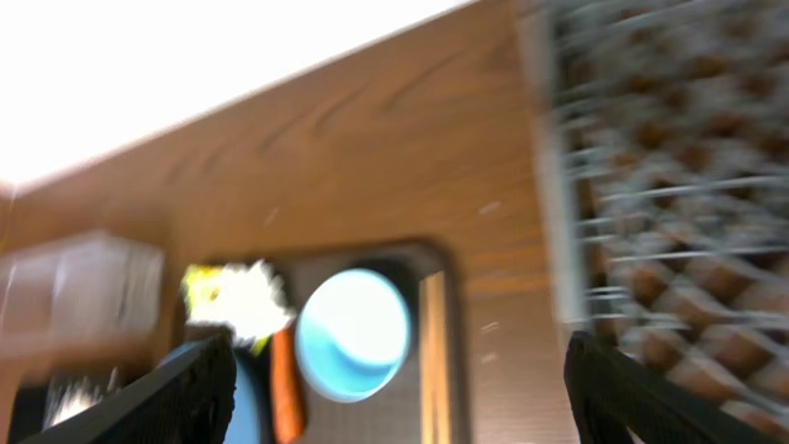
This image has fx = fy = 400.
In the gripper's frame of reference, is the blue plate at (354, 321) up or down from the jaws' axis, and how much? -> 20.6 centimetres down
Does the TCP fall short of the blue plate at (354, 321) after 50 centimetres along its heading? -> no
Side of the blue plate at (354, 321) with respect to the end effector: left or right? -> left
